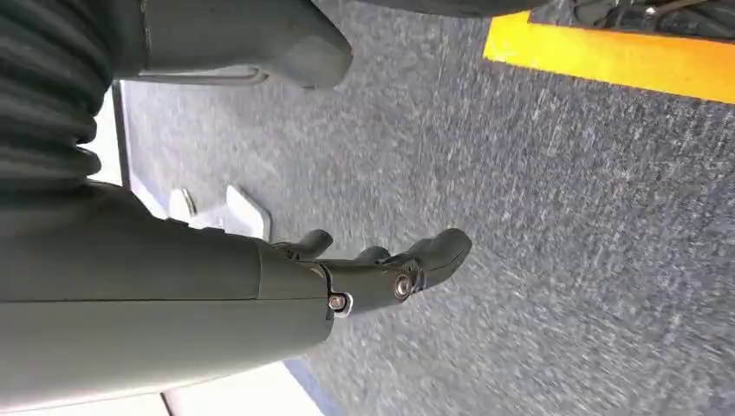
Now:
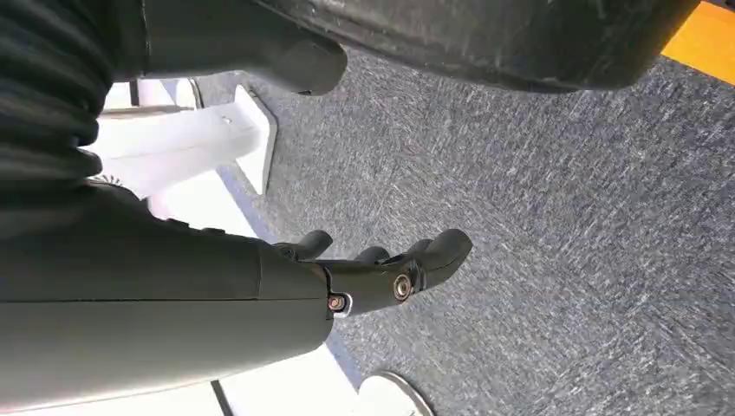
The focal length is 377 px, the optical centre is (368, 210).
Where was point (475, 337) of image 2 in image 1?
[510, 403]
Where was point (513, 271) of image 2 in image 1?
[533, 319]
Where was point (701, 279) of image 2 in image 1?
[728, 286]
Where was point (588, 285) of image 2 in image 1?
[615, 318]
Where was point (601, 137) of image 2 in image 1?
[582, 166]
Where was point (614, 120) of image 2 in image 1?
[589, 148]
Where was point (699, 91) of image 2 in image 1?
[659, 107]
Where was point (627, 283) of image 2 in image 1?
[654, 307]
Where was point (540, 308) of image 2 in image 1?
[571, 354]
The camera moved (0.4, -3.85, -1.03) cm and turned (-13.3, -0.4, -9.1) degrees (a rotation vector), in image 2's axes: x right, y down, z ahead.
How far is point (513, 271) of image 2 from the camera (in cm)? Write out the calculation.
Same point in image 1: (533, 319)
Lens distortion: small
With the camera's turn undone = (533, 319) rotated by (13.3, 0.4, 9.1) degrees = (517, 253)
Disparity in y = 253 - 271 = -18 px
Pixels from centre = 253 - 210 = 43 px
Depth = (focal length * move down - pixels from centre * move ahead) / disparity = (377 * (-3.85) - 43 * (-1.03)) / (-18) = (-1451.45 - (-44.29)) / (-18) = -1407.16 / (-18) = 78.2 cm
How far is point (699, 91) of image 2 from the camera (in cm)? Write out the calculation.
Same point in image 1: (659, 107)
Lens distortion: small
With the camera's turn undone = (659, 107) rotated by (13.3, 0.4, 9.1) degrees = (708, 59)
Disparity in y = 59 - 91 = -32 px
Pixels from centre = 59 - 210 = -151 px
Depth = (focal length * move down - pixels from centre * move ahead) / disparity = (377 * (-3.85) - (-151) * (-1.03)) / (-32) = (-1451.45 - 155.53) / (-32) = -1606.98 / (-32) = 50.2 cm
